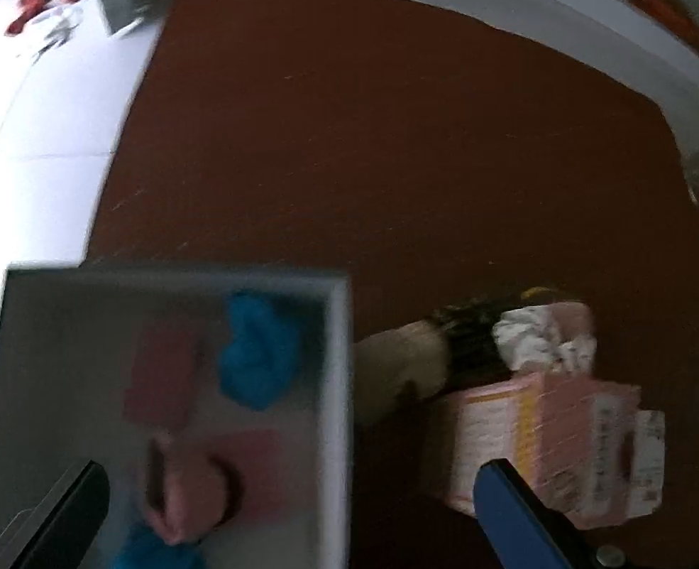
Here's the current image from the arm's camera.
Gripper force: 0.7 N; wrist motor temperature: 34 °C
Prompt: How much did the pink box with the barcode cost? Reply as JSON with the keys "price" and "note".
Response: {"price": null, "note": "I can't tell the price from the photo."}

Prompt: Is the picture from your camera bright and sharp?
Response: No, it is rather dim and somewhat blurry.

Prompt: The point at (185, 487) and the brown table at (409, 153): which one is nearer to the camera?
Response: I'd say the point at (185, 487).

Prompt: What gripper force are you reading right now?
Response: The gripper force reads 0.7 N.

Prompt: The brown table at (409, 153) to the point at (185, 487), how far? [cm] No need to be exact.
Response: My estimate is 33 centimetres.

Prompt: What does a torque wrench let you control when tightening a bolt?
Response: How much torque is applied

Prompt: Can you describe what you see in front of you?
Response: I see a dark brown surface with an open grey-white box holding pink and blue items, and beside it a pink carton and a few other objects, with gripper fingers at the bottom edge.

